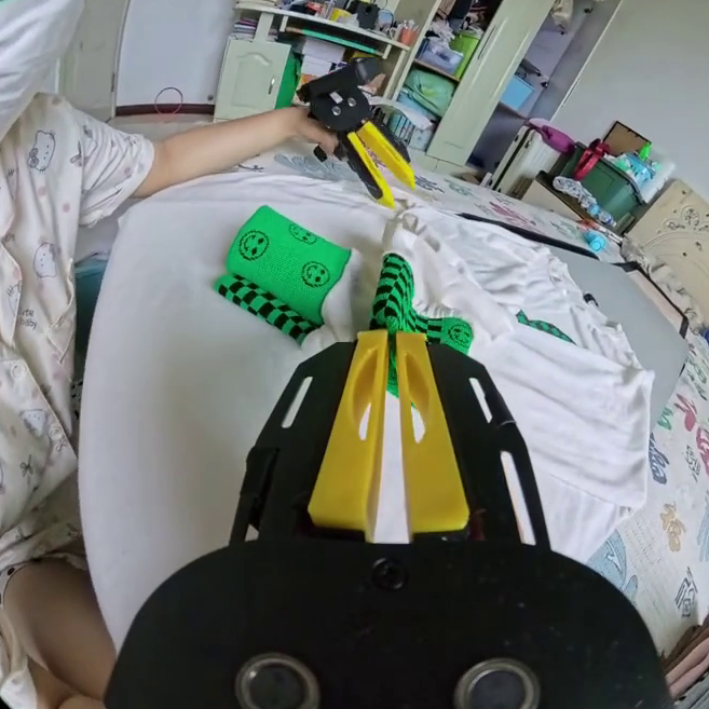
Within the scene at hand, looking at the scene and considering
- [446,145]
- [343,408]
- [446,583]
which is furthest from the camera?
[446,145]

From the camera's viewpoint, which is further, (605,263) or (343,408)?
(605,263)

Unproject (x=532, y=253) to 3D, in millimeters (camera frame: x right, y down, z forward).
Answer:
(376, -216, 556)

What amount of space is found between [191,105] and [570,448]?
3.47 m

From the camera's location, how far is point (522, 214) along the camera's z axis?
35.53 inches

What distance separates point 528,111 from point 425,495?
3708mm

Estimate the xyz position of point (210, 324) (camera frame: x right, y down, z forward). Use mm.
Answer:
(-120, -24, 241)

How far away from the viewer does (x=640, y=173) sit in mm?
1244

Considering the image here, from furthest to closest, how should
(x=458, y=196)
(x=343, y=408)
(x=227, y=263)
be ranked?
(x=458, y=196) > (x=227, y=263) > (x=343, y=408)

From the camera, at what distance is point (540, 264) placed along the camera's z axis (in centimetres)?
56.1

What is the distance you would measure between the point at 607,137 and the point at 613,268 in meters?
1.80

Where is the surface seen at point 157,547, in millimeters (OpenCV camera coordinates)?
(-118, 112, 139)

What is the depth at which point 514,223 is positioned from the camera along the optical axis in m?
0.77

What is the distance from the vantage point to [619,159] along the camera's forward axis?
1308 millimetres

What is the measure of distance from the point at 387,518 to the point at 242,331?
17.9cm

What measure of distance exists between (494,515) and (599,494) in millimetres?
312

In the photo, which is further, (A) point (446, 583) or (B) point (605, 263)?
(B) point (605, 263)

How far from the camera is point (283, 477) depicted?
0.232ft

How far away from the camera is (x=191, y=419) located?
0.19 metres

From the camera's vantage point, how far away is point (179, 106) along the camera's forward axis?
2.02 metres

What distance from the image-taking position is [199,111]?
2117 millimetres

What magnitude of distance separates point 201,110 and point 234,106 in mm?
767
